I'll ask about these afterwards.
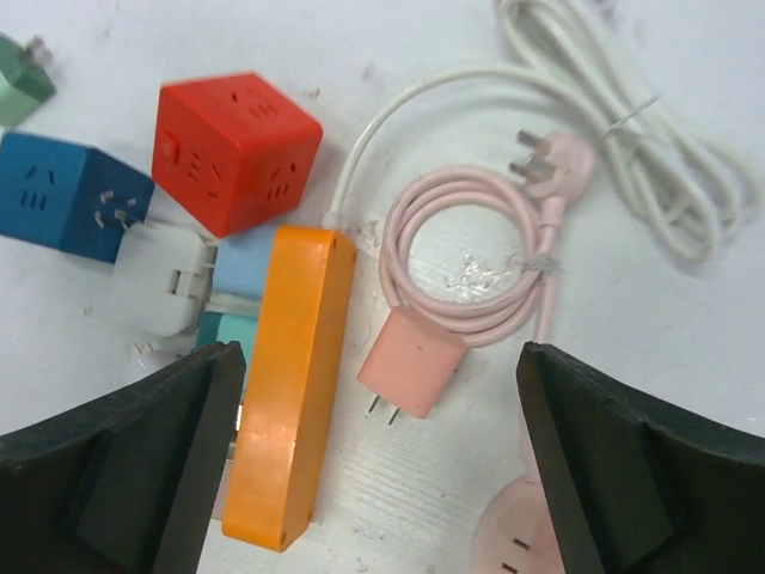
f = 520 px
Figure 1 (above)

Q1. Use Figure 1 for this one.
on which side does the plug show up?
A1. left

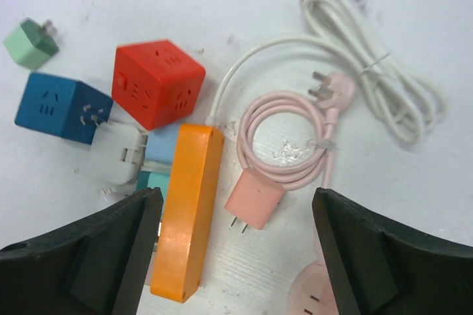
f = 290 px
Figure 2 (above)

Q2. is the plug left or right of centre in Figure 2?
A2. left

